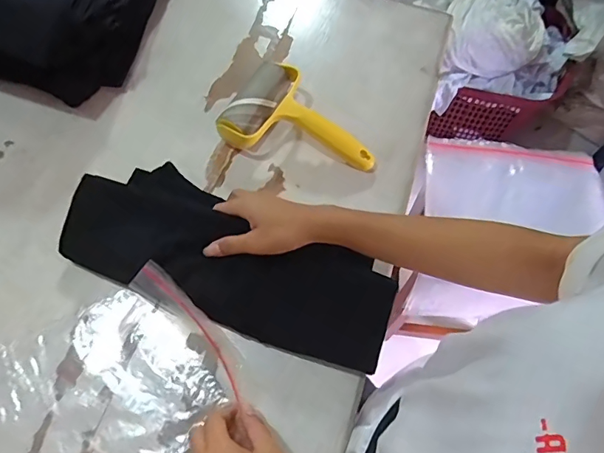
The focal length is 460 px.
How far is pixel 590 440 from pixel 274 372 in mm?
298

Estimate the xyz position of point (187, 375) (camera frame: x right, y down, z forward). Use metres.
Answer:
(-0.110, 0.142, 0.439)

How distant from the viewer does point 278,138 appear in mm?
555

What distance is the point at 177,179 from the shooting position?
0.507 m

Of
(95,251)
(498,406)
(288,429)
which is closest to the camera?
(498,406)

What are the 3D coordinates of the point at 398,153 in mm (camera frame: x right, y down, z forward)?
(115, -87, 548)

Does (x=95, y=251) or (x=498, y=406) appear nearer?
(x=498, y=406)

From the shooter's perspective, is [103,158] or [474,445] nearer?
[474,445]

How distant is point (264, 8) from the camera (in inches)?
25.68

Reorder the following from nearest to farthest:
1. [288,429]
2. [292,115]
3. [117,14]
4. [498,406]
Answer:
[498,406], [288,429], [292,115], [117,14]

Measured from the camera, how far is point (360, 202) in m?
0.532

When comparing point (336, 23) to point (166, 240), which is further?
point (336, 23)

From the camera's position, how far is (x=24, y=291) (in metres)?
0.476

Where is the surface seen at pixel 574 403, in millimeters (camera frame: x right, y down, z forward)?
(114, 74, 192)

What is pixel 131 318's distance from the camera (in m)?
0.460

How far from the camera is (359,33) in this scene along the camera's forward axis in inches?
24.65

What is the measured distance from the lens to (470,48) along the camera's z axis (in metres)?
1.171

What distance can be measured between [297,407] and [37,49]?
46.4 cm

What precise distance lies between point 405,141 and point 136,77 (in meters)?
0.355

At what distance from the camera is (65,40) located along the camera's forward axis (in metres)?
0.510

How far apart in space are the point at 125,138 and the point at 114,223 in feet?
0.428

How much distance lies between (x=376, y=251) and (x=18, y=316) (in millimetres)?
365

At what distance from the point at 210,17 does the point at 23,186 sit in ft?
1.108
